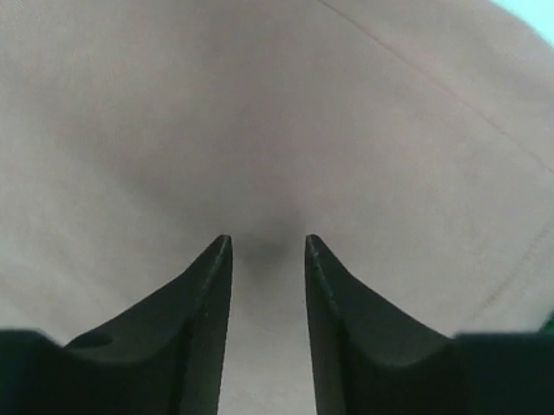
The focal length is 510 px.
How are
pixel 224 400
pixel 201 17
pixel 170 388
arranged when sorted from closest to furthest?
pixel 170 388
pixel 201 17
pixel 224 400

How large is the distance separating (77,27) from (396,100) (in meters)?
0.09

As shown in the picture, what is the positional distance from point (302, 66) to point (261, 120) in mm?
20

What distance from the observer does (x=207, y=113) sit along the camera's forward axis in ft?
0.48

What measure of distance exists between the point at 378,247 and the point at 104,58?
10.3 cm

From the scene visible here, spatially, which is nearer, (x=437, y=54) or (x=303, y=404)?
(x=437, y=54)

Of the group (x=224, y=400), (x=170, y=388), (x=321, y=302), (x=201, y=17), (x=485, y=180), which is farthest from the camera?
(x=224, y=400)

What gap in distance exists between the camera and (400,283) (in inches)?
6.85

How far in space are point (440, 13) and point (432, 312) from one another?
0.10 metres

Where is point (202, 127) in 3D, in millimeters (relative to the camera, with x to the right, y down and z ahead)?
(-22, -24, 149)

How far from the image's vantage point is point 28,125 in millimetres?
144

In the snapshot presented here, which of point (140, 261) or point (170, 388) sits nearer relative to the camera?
point (170, 388)

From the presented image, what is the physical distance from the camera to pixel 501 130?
0.513 feet

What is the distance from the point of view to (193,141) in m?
0.15

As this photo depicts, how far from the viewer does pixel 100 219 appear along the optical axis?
0.16m

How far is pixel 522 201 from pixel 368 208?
5.2 cm

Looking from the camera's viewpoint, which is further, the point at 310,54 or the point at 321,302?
the point at 310,54

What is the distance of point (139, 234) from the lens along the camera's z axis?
6.29 inches

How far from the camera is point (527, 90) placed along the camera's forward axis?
0.499 ft

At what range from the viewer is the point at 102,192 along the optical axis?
153 millimetres

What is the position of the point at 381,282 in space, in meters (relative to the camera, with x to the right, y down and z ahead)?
(0.035, 0.025, 0.173)

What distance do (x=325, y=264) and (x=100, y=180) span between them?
0.250ft

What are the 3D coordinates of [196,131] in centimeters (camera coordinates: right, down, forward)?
(-2.4, -2.3, 14.9)
